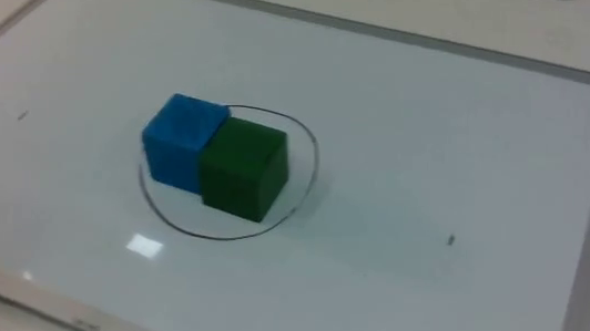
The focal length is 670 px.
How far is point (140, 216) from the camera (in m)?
0.509
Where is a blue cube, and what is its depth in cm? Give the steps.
Pixel: (180, 140)
Endpoints: (163, 182), (195, 98)
Apparent size = √((195 - 163)² + (182 - 98)²) = 90 px
Actual size ≈ 6.8 cm
Distance = focal length × actual size / apparent size = 670 × 6.8 / 90 = 50.6 cm
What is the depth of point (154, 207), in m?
0.514
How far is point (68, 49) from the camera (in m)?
0.659
